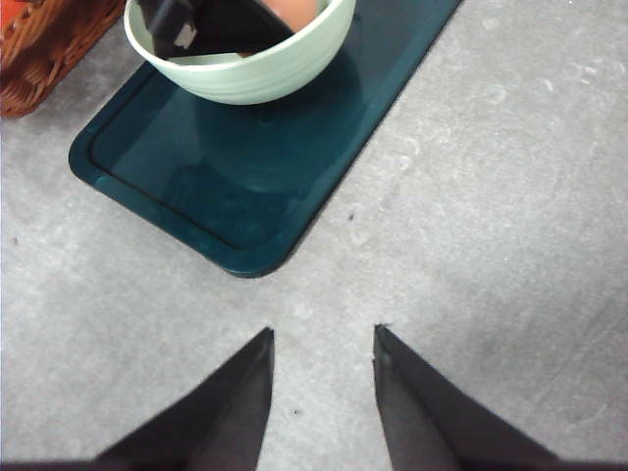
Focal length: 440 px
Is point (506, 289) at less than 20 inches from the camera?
yes
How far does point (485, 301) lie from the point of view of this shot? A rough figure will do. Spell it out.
nine inches
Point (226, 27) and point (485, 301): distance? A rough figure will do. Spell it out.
eight inches
